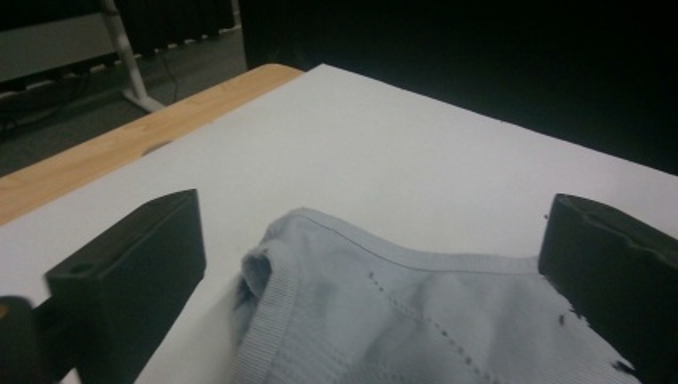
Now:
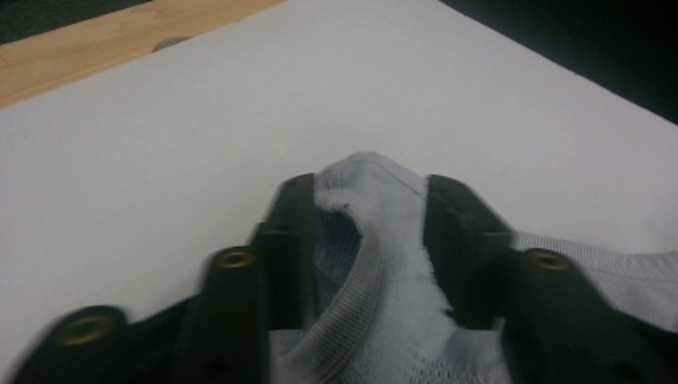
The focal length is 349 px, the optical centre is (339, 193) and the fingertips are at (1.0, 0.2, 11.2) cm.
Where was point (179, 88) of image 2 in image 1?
[161, 181]
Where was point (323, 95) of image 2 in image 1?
[280, 169]
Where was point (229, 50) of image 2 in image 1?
[203, 146]
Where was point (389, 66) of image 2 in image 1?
[336, 138]
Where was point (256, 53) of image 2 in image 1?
[225, 145]
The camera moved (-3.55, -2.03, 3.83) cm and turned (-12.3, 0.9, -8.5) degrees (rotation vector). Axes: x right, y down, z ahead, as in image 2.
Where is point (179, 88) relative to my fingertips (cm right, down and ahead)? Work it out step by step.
Match in image 1: (161, 181)
Lens distortion: small
With the camera's turn undone = (161, 181) rotated by (12.3, -0.9, 8.5) degrees = (156, 76)
Disparity in x = 156 − 179 = -23 px
Pixels from centre = 156 − 339 = -183 px
Depth = (focal length × move right − pixels from centre × move ahead) ÷ disparity = (349 × (-3.55) − (-183) × 3.83) ÷ (-23) = (-1238.95 − (-700.89)) ÷ (-23) = -538.06 ÷ (-23) = 23.4 cm
Right of the camera = (x − centre x) × depth ÷ focal length = (179 − 339) × 23.4 ÷ 349 = -10.7 cm
Down from the camera = (y − centre y) × depth ÷ focal length = (88 − 193) × 23.4 ÷ 349 = -7.0 cm
Offset = (right, down, depth) − fingertips = (-10.7, -7.0, 23.4) − (1.0, 0.2, 11.2) = (-11.7, -7.2, 12.2) cm
Between the fingers? no
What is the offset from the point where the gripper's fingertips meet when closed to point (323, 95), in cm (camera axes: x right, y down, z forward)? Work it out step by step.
Match in image 1: (280, 169)
Lens distortion: small
With the camera's turn undone = (280, 169) rotated by (12.3, -0.9, 8.5) degrees = (282, 82)
Disparity in x = 282 − 323 = -41 px
Pixels from centre = 282 − 339 = -57 px
Depth = (focal length × move right − pixels from centre × move ahead) ÷ disparity = (349 × (-3.55) − (-57) × 3.83) ÷ (-41) = (-1238.95 − (-218.31)) ÷ (-41) = -1020.64 ÷ (-41) = 24.9 cm
Right of the camera = (x − centre x) × depth ÷ focal length = (323 − 339) × 24.9 ÷ 349 = -1.1 cm
Down from the camera = (y − centre y) × depth ÷ focal length = (95 − 193) × 24.9 ÷ 349 = -7.0 cm
Offset = (right, down, depth) − fingertips = (-1.1, -7.0, 24.9) − (1.0, 0.2, 11.2) = (-2.1, -7.2, 13.7) cm
Between the fingers? no
